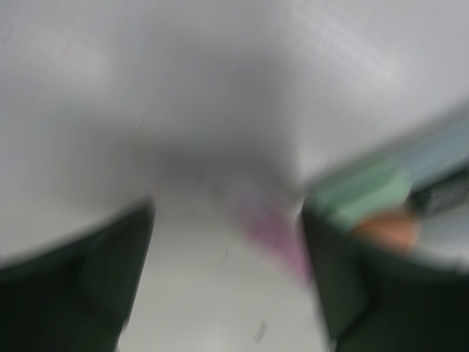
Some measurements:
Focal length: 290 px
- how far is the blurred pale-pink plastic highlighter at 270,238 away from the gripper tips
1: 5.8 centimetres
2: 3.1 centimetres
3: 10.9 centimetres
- 2
